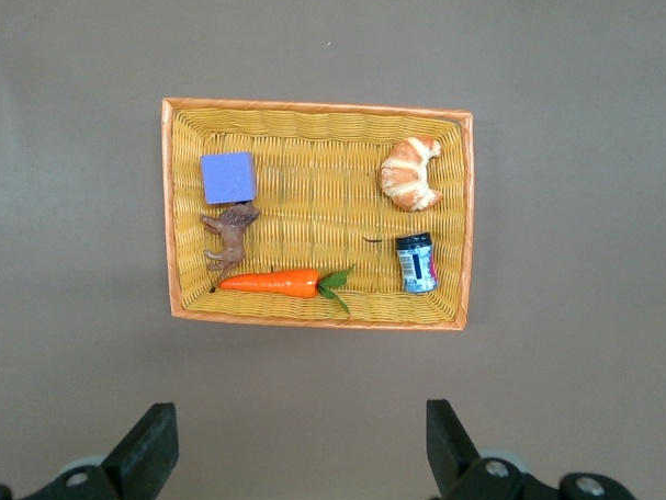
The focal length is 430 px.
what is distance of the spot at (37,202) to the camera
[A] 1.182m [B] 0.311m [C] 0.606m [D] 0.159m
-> [C]
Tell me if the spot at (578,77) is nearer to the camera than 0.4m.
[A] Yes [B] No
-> [B]
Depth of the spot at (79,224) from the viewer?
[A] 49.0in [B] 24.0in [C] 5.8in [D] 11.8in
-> [B]
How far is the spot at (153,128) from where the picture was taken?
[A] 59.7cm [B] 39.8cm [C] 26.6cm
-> [A]
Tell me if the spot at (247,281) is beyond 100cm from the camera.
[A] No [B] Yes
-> [A]
